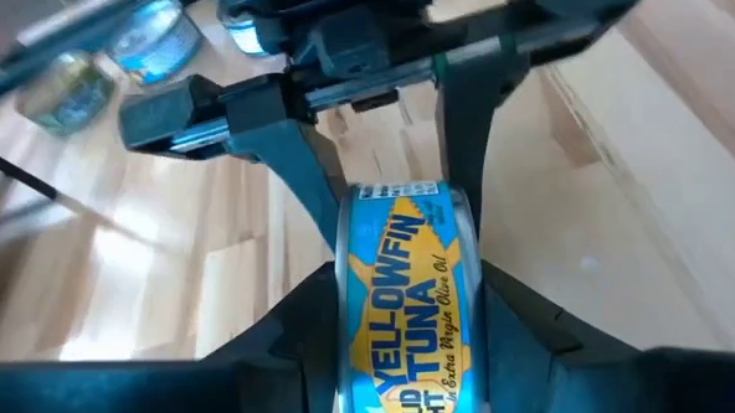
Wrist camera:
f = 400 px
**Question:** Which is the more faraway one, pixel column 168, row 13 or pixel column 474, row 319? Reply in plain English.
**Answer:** Pixel column 168, row 13, by depth.

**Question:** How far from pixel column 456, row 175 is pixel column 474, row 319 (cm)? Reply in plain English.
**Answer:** About 7.1 centimetres, straight-line.

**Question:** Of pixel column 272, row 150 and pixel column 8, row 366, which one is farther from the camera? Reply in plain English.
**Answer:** Pixel column 272, row 150, it's more distant.

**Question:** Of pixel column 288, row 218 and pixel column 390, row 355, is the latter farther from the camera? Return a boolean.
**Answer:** false

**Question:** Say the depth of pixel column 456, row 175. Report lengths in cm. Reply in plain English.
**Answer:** 14.7 centimetres.

